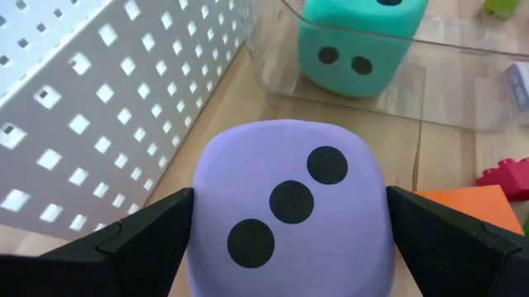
**Question:** how far to strafe and how far to raise or lower to aim at the teal die located at [350, 58]
(in centimeters)
**Answer:** 5.1 right, 5.2 up

**Question:** How far does the orange card located at [480, 201] sit from the gripper fingertips (centimeters)? Number only.
**Answer:** 13.6

**Question:** Work out how much the end effector should move sideways and vertically to point at the purple die located at [291, 239]. (in centimeters)
**Answer:** 0.1 left, 0.7 down

**Question:** What's the remaining forward stroke to the teal die located at [350, 58] (centimeters)? Number only.
**Answer:** 11.2

**Question:** What is the depth value of the purple die located at [291, 239] (centimeters)? Number only.
**Answer:** 9.5

